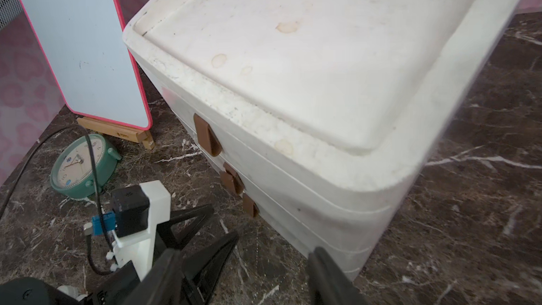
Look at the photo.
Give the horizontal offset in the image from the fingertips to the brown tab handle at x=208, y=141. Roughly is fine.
1in left.

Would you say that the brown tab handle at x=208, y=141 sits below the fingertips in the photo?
No.

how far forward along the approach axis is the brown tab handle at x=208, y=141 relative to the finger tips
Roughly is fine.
4in.

